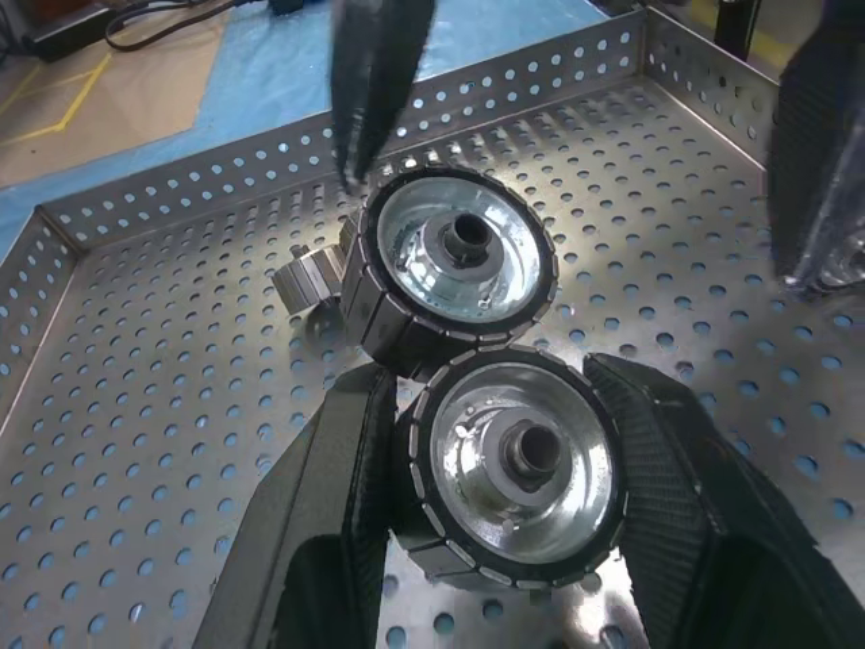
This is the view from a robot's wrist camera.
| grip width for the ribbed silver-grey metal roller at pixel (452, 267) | 43 mm. |
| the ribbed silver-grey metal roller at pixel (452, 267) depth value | 92 mm. |
